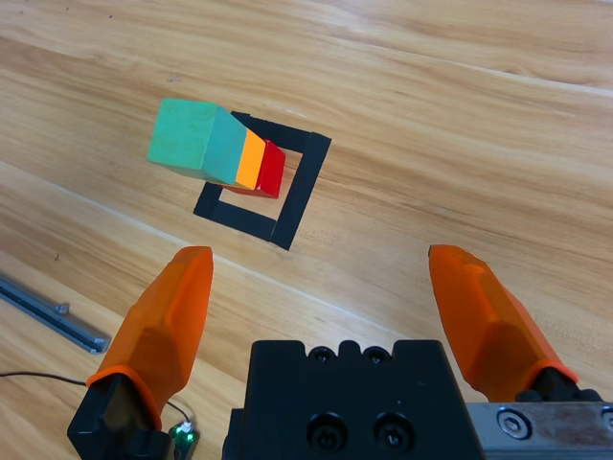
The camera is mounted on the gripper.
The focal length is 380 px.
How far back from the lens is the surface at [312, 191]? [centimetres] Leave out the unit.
32.0
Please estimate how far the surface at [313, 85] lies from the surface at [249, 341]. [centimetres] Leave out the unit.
23.0
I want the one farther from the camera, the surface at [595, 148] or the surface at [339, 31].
surface at [339, 31]
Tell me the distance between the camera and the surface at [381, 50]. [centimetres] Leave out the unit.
31.6
